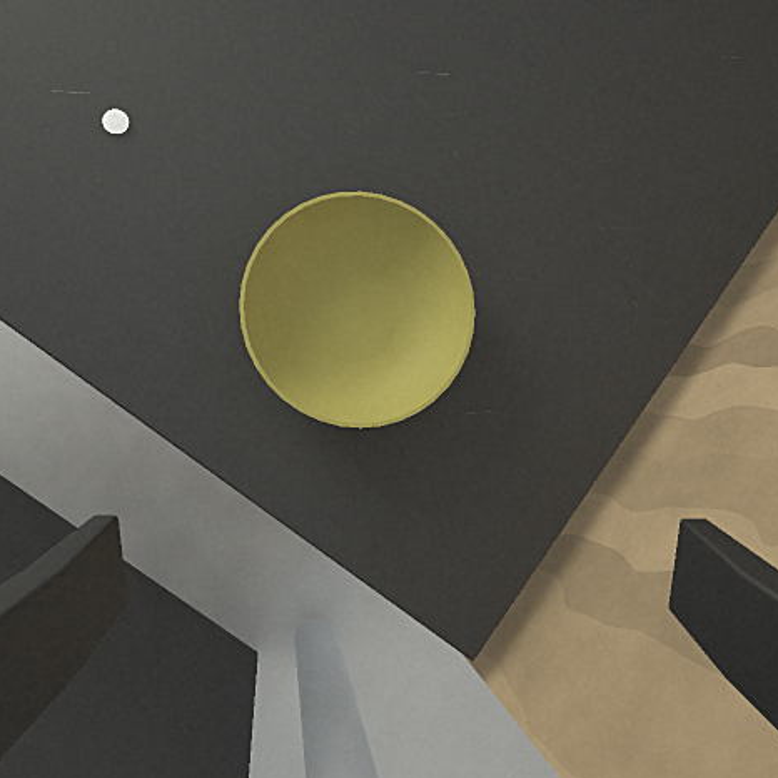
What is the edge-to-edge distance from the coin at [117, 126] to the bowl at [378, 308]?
145 millimeters
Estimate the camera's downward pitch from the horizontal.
79°
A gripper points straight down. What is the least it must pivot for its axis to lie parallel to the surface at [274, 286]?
47°
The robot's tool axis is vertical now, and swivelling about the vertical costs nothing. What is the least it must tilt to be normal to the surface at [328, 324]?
0°
